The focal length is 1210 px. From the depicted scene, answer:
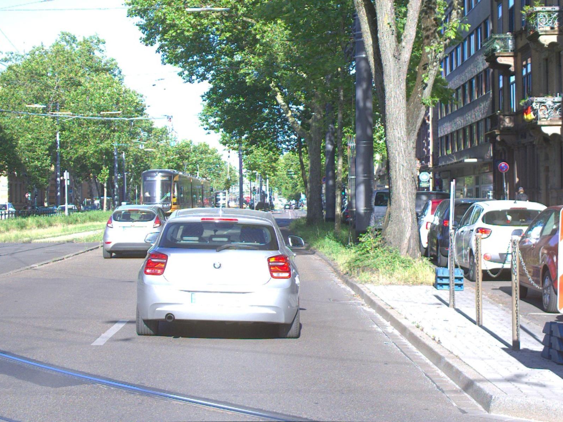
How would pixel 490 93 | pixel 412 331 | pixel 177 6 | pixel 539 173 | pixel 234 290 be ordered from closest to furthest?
pixel 234 290 → pixel 412 331 → pixel 177 6 → pixel 539 173 → pixel 490 93

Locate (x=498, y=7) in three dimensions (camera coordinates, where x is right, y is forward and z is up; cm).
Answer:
(1212, 6757, 1128)

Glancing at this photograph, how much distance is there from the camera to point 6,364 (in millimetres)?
10598

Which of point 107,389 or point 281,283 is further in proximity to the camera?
point 281,283

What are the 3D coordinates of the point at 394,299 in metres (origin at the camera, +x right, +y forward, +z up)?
(1.61, 17.13, -1.24)

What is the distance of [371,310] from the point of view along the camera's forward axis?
16.7m

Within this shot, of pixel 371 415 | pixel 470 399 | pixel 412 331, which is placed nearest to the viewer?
pixel 371 415

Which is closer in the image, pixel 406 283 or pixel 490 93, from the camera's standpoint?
pixel 406 283

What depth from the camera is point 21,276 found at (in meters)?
22.0

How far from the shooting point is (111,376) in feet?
32.3

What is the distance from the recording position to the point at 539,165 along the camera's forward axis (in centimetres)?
5742

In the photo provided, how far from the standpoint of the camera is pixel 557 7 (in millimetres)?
49638

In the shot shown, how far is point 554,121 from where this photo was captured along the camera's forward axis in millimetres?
49558

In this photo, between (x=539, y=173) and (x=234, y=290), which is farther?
(x=539, y=173)

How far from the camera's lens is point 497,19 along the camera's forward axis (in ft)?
226

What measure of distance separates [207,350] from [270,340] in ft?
3.82

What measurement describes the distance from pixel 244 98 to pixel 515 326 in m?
64.1

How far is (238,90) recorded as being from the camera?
74.4 meters

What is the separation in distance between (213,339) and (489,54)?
60444mm

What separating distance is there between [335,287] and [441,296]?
3.55 metres

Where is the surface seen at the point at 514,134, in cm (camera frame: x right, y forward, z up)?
(1157, 5995, 375)

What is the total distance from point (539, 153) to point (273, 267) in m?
47.1

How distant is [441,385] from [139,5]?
42406 millimetres
